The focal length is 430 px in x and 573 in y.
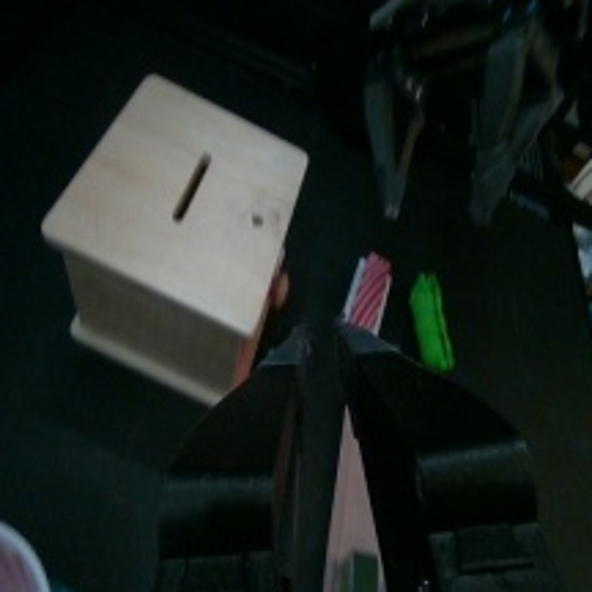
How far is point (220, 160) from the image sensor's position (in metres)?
0.343

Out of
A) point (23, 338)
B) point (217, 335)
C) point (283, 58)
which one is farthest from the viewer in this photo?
point (283, 58)

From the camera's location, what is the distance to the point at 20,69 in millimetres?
484

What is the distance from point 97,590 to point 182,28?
0.505 meters

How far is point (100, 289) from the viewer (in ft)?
1.015

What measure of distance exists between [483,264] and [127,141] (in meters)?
0.418

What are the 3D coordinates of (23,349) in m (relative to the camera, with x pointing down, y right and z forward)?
(0.032, -0.217, 0.352)

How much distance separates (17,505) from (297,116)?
43.0cm

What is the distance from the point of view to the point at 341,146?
0.557 metres

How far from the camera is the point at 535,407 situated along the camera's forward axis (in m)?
0.451

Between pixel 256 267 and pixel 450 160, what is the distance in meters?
0.400

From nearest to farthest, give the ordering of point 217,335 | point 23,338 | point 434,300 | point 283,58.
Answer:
point 217,335 < point 23,338 < point 434,300 < point 283,58

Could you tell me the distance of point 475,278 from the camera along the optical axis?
1.681 ft

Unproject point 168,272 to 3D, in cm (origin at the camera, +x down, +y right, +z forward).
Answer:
(-1.2, -8.5, 29.0)

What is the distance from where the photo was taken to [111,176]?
310mm

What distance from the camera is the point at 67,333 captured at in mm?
365

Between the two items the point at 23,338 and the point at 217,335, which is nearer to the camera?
the point at 217,335

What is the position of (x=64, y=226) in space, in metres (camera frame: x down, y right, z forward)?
(-0.034, -0.151, 0.286)

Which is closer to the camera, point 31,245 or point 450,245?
point 31,245

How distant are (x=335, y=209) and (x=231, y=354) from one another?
24.4cm

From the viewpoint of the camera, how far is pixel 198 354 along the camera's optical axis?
32.5 centimetres

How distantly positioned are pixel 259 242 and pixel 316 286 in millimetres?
144

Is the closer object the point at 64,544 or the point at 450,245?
the point at 64,544
